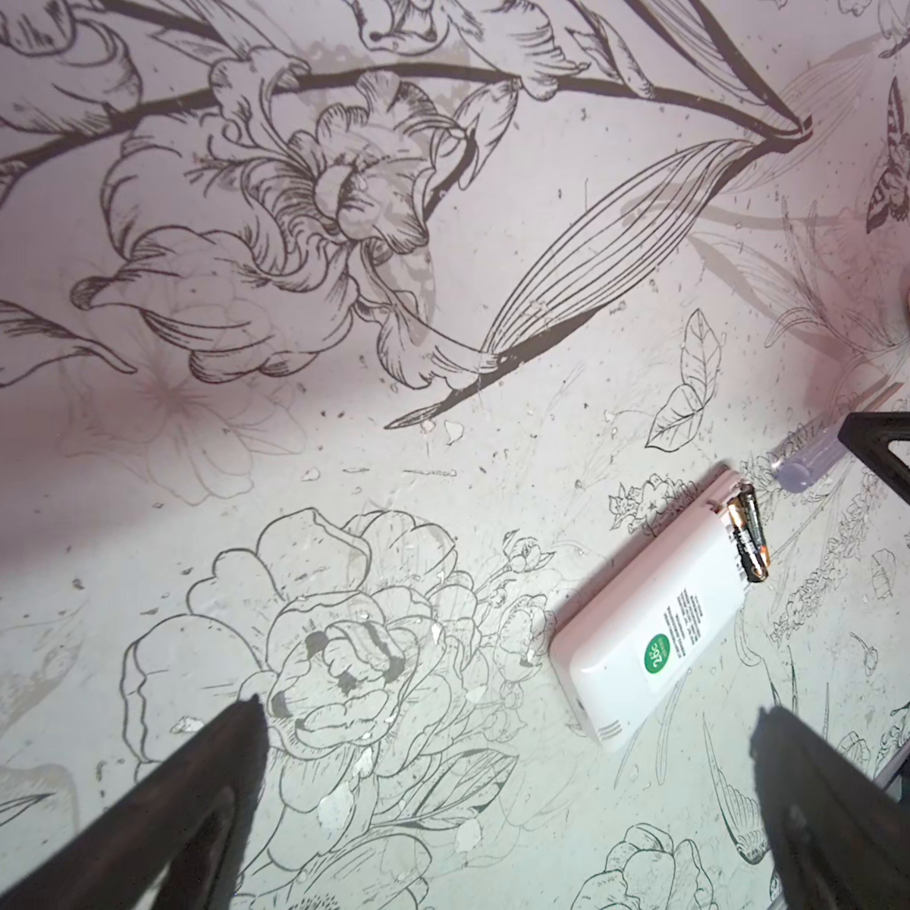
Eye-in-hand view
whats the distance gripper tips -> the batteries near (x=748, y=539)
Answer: 0.192 m.
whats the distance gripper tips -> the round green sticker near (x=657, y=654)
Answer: 0.140 m.
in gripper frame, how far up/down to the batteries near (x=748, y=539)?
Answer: 0.060 m down.
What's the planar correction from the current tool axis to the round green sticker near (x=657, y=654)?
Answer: 0.066 m right, 0.082 m down.
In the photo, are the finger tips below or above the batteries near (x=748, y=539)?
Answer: Below.
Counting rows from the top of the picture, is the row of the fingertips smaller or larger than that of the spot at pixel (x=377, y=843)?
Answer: Smaller.
